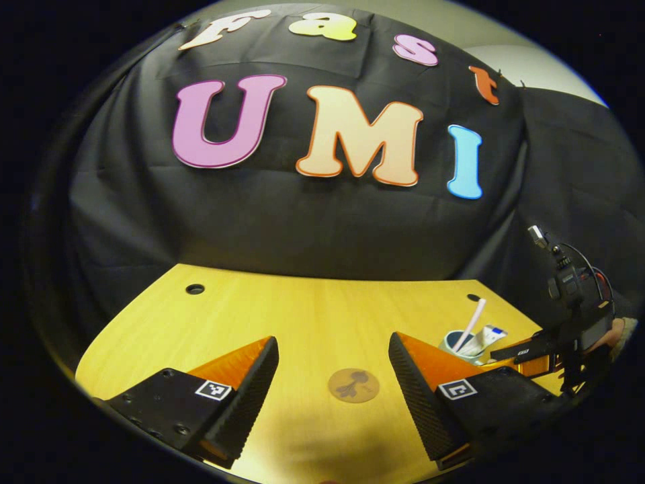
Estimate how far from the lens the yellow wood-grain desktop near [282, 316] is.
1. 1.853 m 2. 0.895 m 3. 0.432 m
3

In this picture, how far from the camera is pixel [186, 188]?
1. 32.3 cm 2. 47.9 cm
2

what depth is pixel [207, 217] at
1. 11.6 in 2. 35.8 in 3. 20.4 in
3

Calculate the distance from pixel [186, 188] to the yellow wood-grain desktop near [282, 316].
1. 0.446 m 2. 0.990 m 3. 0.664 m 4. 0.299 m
1

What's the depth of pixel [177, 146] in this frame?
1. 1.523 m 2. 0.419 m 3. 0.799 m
2

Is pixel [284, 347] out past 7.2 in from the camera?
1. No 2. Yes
2

